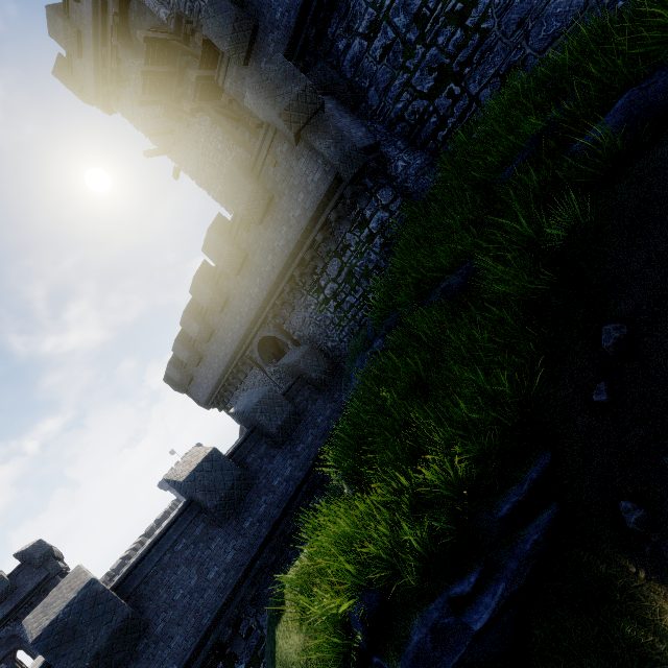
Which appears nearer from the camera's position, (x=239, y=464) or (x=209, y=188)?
(x=239, y=464)

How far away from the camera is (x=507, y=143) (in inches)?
248

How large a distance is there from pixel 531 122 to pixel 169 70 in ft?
56.9

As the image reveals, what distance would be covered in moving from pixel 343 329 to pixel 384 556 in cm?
1035

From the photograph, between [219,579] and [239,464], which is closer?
[219,579]

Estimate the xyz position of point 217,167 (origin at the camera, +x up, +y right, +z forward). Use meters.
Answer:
(9.23, -6.45, 18.52)

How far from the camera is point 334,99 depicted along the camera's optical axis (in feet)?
37.6

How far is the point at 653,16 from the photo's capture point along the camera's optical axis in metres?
4.70

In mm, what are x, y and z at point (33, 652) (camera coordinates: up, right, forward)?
(-24688, -23233, 25859)

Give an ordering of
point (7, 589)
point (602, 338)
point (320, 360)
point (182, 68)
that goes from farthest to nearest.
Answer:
point (7, 589) → point (182, 68) → point (320, 360) → point (602, 338)

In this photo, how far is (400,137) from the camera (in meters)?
11.8

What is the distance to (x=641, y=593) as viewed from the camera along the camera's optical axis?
3023 mm

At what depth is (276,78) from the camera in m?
9.50

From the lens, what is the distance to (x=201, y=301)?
16.4m

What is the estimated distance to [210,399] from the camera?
76.5 ft

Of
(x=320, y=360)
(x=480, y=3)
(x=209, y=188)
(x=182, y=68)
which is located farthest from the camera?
(x=209, y=188)

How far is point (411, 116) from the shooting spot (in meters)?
11.4

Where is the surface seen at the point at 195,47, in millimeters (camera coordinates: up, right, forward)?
(13256, -6399, 15453)

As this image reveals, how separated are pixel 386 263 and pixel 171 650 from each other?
38.7ft

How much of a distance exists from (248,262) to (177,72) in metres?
10.6

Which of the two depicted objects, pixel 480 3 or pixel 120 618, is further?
pixel 480 3

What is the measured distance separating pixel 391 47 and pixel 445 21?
5.44 ft

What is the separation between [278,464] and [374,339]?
231 inches
